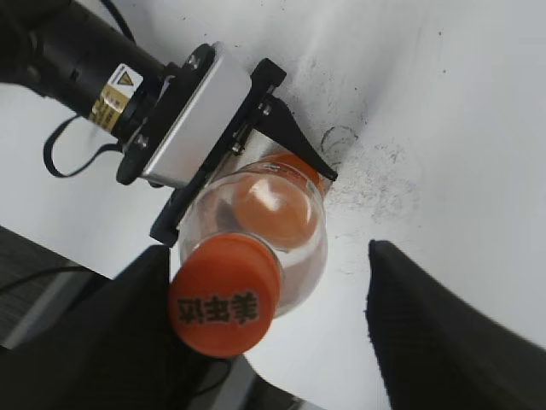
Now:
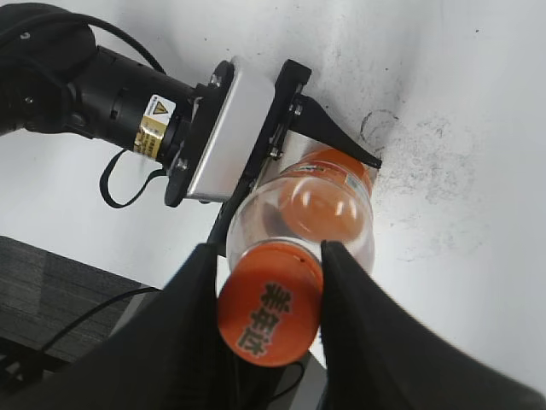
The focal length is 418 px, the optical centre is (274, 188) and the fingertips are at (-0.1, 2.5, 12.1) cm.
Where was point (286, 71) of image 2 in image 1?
[261, 69]
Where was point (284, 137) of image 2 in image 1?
[248, 134]
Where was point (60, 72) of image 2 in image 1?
[24, 17]
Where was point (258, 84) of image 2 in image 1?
[237, 74]
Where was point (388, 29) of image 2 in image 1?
[364, 51]
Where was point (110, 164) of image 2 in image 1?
[57, 130]
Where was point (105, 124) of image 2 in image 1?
[62, 84]
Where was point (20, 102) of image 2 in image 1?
out of view
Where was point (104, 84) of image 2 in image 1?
[70, 41]
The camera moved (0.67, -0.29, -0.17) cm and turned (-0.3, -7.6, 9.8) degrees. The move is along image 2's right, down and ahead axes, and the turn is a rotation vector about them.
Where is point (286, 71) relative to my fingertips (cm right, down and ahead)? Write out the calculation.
Match in image 1: (261, 69)
Lens distortion: small
With the camera's turn undone = (261, 69) rotated by (0.3, 7.6, -9.8) degrees = (296, 66)
Disparity in x = 296 - 286 = 10 px
Pixels from centre = 296 - 274 = 22 px
Depth = (focal length * move right - pixels from centre * move ahead) / disparity = (418 * 0.67 - 22 * (-0.17)) / 10 = (280.06 - (-3.74)) / 10 = 283.8 / 10 = 28.4 cm
Right of the camera = (x - centre x) * depth / focal length = (286 - 274) * 28.4 / 418 = 0.8 cm
Down from the camera = (y - centre y) * depth / focal length = (71 - 188) * 28.4 / 418 = -7.9 cm
From the fingertips = (right, down, depth) - fingertips = (0.8, -7.9, 28.4) - (-0.1, 2.5, 12.1) = (0.9, -10.4, 16.3) cm
Would the fingertips close on that exact spot? no
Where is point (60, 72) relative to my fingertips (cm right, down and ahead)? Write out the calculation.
Match in image 1: (24, 17)
Lens distortion: small
With the camera's turn undone = (24, 17) rotated by (0.3, 7.6, -9.8) degrees = (70, 64)
Disparity in x = 70 - 60 = 10 px
Pixels from centre = 70 - 274 = -204 px
Depth = (focal length * move right - pixels from centre * move ahead) / disparity = (418 * 0.67 - (-204) * (-0.17)) / 10 = (280.06 - 34.68) / 10 = 245.38 / 10 = 24.5 cm
Right of the camera = (x - centre x) * depth / focal length = (60 - 274) * 24.5 / 418 = -12.5 cm
Down from the camera = (y - centre y) * depth / focal length = (72 - 188) * 24.5 / 418 = -6.8 cm
From the fingertips = (right, down, depth) - fingertips = (-12.5, -6.8, 24.5) - (-0.1, 2.5, 12.1) = (-12.4, -9.3, 12.4) cm
Would the fingertips close on that exact spot? no
